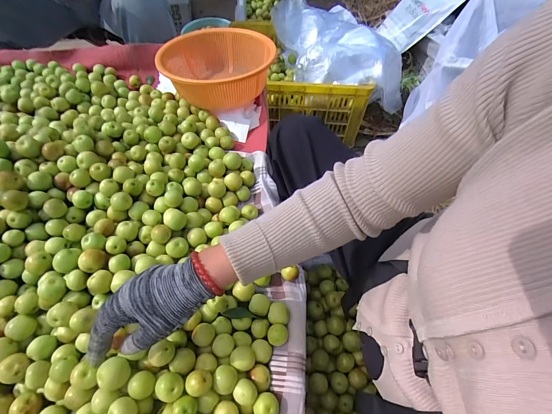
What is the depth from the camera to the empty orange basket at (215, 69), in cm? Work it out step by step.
Edges: (154, 59), (275, 58)
Actual size parallel to the image plane ≈ 29.7 cm
Size in pixels = sqrt((275 - 154)^2 + (59 - 58)^2) = 121 px
Focal length ≈ 290 px
Distance = focal length * actual size / size in pixels = 290 * 29.7 / 121 = 71.2 cm
